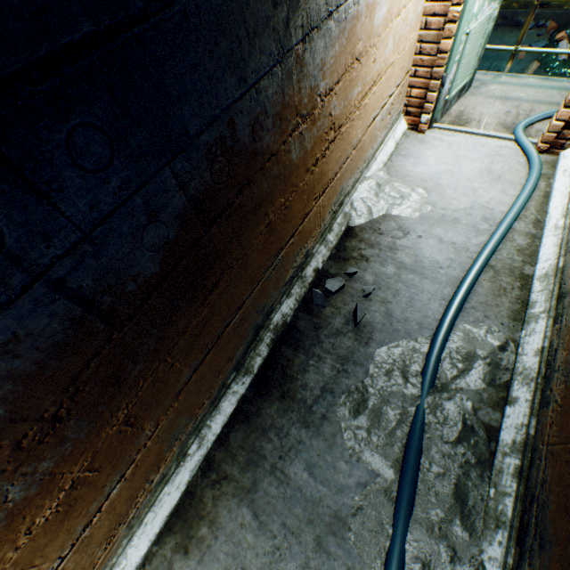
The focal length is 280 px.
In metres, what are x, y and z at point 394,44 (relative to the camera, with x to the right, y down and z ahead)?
(0.87, -1.91, 2.26)

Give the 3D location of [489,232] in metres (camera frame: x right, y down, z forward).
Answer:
(1.80, -0.47, 2.51)

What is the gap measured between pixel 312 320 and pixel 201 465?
49.4 inches

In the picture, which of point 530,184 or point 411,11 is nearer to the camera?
point 411,11

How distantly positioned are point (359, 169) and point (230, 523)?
290 cm

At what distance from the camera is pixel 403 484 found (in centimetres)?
160

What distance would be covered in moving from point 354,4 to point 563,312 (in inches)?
86.2

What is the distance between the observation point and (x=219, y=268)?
1381 mm

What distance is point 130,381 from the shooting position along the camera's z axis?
1.15 m

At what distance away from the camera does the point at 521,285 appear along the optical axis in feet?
7.25

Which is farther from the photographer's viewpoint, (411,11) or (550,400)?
(411,11)

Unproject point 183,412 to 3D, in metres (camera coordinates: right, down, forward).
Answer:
(-0.57, 0.72, 1.60)

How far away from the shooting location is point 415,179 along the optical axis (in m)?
2.97

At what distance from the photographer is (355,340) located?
7.08ft

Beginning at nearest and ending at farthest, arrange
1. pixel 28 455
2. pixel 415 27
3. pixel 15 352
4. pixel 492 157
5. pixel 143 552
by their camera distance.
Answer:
pixel 15 352 → pixel 28 455 → pixel 143 552 → pixel 415 27 → pixel 492 157

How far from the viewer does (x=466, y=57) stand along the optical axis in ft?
9.89

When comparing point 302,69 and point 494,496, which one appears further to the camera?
point 494,496

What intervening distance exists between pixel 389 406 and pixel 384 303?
80cm

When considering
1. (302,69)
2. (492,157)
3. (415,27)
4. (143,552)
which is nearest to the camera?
(302,69)

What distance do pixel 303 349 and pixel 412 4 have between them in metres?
2.88

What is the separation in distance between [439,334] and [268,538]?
166 centimetres

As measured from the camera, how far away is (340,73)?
1.69 m

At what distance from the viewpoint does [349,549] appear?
61.2 inches
